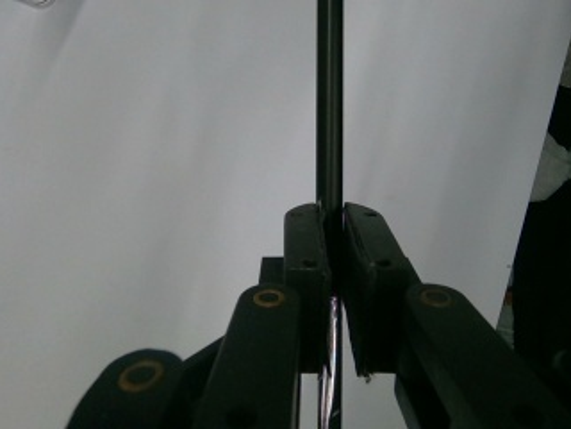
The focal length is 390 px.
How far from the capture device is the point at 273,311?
0.07 meters

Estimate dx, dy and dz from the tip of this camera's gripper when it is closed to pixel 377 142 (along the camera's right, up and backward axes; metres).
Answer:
(0.040, 0.048, -0.101)

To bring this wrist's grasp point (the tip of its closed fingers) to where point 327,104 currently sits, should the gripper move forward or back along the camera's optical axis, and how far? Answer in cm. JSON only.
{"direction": "back", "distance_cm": 2.4}

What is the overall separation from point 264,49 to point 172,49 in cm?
5.4

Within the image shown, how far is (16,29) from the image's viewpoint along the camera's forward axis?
226 millimetres

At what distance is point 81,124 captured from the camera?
0.22 meters

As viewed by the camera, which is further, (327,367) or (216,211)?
(216,211)

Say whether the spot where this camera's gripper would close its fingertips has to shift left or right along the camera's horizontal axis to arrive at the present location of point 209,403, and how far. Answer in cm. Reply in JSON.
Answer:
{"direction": "left", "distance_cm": 2.1}

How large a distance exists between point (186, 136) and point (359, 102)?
9.9 centimetres

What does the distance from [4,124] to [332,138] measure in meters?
0.22

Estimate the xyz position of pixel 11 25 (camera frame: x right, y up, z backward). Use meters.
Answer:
(-0.160, 0.110, -0.227)

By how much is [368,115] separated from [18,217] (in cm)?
20.0

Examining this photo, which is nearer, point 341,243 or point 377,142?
point 341,243

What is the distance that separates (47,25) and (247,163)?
0.14 m

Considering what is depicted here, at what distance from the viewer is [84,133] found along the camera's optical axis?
21.7cm

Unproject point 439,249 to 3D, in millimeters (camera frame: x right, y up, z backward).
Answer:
(83, -19, -206)

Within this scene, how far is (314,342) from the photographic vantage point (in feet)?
0.25

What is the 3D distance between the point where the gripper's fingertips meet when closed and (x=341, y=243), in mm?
22

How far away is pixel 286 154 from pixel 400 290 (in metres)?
0.15

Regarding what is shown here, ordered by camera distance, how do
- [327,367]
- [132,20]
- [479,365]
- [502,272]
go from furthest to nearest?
1. [132,20]
2. [502,272]
3. [327,367]
4. [479,365]

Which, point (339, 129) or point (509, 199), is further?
point (509, 199)

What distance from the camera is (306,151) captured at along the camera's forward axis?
214 mm

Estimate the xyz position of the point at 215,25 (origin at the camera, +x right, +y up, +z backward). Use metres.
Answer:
(-0.041, 0.110, -0.225)

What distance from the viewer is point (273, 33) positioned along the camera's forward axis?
0.22 meters

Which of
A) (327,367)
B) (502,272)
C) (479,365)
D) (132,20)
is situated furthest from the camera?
(132,20)

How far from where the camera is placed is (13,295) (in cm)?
20.6

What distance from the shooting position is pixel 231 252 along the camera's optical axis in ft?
0.68
